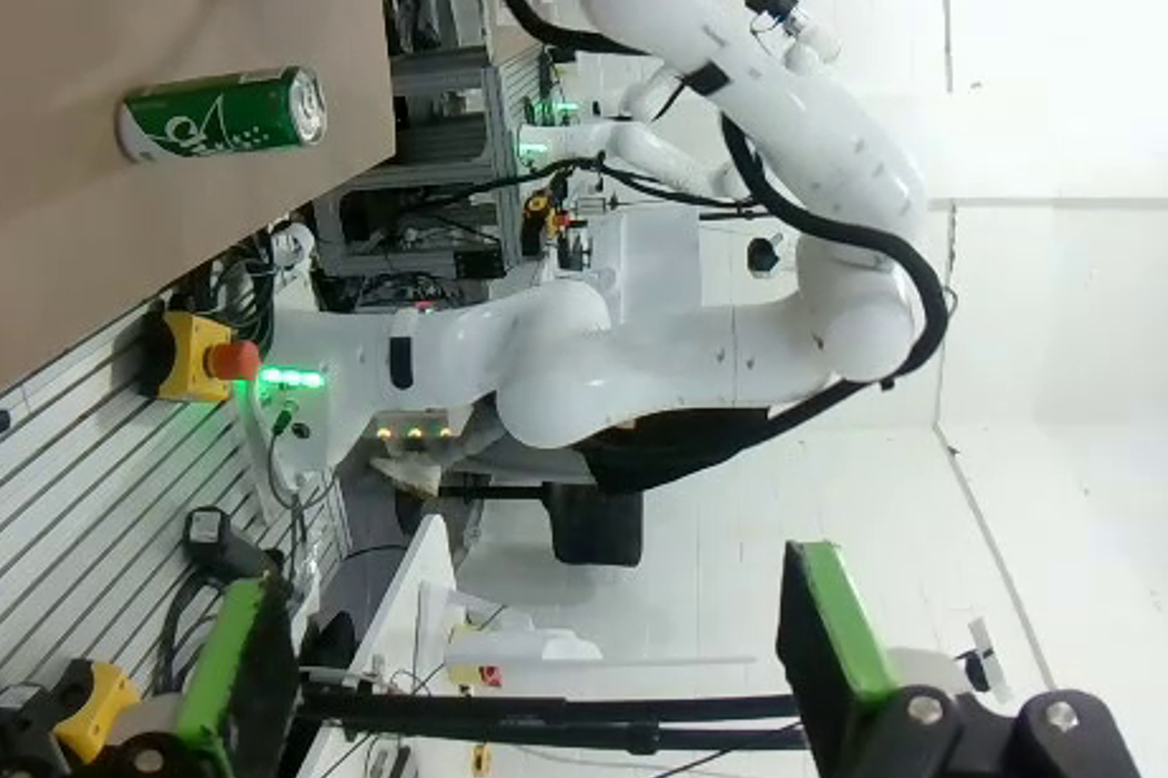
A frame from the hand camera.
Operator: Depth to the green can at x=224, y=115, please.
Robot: I'd say 21.6 in.
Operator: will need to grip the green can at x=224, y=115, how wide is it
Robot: It measures about 1.9 in.
